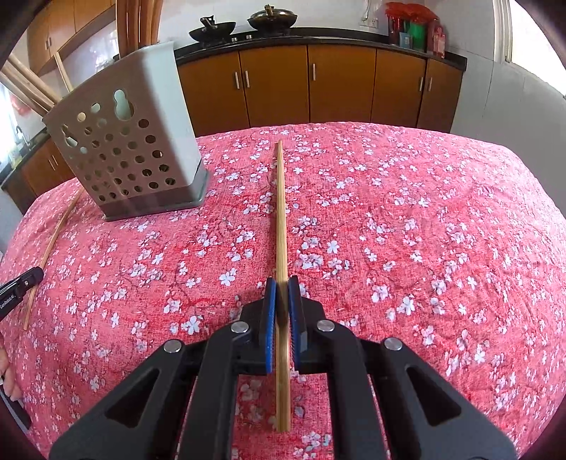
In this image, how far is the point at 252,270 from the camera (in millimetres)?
138

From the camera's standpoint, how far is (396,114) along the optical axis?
117.1 cm

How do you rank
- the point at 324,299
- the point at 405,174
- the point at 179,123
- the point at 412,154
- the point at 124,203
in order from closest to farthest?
the point at 324,299 → the point at 179,123 → the point at 124,203 → the point at 405,174 → the point at 412,154

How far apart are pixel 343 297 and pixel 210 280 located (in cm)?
8.4

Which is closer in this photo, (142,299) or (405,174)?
(142,299)

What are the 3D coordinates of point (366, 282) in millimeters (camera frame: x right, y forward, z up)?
(52, 125, -32)

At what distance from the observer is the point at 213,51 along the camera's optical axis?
0.846 metres

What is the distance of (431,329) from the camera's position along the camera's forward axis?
0.098m

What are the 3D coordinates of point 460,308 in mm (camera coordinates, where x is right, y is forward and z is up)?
(117, 102, -52)

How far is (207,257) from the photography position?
0.146m

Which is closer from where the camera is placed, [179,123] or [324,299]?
[324,299]

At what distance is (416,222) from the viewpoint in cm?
15.4

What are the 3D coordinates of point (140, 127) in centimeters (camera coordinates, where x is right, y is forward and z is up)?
(-10.1, 11.9, 7.3)

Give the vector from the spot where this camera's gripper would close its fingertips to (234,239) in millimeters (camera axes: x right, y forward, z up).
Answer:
(-36, 26, 30)

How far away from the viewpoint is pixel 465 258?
0.125 meters

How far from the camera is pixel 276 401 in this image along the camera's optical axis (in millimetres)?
85

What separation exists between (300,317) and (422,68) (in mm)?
1597

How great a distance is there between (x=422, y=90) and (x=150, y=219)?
5.330 feet

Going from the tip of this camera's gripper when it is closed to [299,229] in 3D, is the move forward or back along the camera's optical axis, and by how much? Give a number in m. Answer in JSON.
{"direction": "forward", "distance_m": 0.028}

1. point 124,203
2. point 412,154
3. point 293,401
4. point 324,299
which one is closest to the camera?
point 293,401

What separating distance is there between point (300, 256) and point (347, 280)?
34mm

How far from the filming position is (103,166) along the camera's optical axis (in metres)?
0.135

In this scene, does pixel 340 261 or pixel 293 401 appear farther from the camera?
pixel 340 261

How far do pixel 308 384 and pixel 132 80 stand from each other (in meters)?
0.204

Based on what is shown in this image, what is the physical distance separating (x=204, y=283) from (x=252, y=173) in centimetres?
11.9

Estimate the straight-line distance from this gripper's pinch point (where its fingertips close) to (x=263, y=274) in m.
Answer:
0.017

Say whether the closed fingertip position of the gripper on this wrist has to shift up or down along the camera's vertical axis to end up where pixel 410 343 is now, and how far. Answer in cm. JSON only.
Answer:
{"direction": "down", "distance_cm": 2.8}
